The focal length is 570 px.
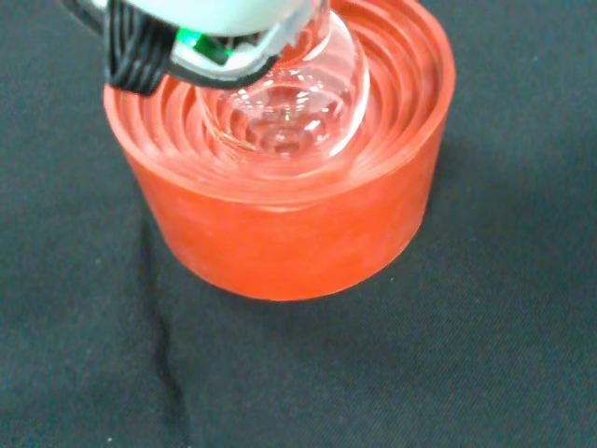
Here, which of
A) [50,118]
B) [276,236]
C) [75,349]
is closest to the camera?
[276,236]

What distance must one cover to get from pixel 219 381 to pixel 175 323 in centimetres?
2.3

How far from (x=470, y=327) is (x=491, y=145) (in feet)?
0.235

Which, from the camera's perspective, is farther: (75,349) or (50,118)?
(50,118)

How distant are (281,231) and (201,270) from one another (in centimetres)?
4.1

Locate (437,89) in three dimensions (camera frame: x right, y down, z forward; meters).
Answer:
(0.036, -0.036, 0.151)

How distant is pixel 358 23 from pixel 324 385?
0.108 metres

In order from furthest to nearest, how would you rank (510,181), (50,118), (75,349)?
(50,118), (510,181), (75,349)

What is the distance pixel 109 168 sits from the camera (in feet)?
0.671

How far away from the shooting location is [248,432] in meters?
0.150

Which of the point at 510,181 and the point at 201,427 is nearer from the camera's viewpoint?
the point at 201,427

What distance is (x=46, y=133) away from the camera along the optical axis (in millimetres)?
216

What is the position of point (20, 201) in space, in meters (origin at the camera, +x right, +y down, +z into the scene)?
(-0.096, -0.008, 0.198)

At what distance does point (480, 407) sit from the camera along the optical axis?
0.494 feet

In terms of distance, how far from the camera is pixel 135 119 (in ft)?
0.500

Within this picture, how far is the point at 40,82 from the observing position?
0.233m

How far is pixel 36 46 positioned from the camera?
0.808 ft

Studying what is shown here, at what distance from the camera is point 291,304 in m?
0.170

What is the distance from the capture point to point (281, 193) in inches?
5.23

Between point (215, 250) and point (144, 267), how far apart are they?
3.8 centimetres

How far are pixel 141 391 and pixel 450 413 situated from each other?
0.083m

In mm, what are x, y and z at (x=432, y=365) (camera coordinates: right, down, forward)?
(36, 39, 158)

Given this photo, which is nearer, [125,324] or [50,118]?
[125,324]
